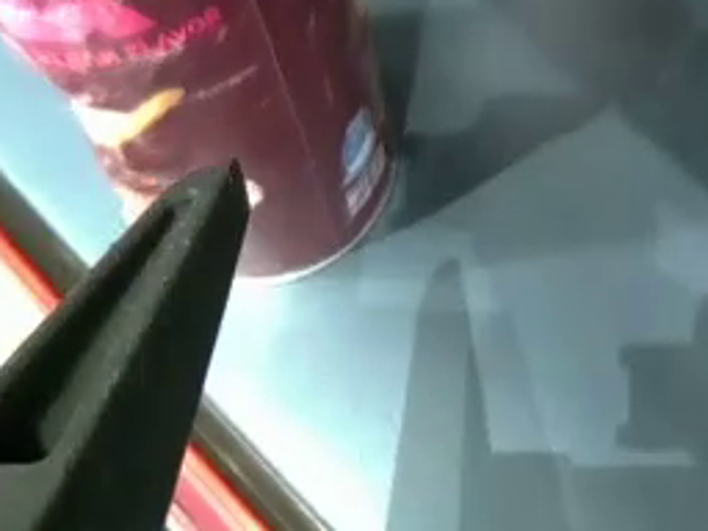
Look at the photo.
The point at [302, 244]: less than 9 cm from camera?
No
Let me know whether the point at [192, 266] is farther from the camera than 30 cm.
No
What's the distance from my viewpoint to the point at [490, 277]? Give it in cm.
Approximately 23.5 cm
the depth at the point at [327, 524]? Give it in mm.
Approximately 220 mm
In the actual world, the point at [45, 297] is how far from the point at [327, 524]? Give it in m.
Approximately 0.095 m
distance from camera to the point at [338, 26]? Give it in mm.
Approximately 169 mm
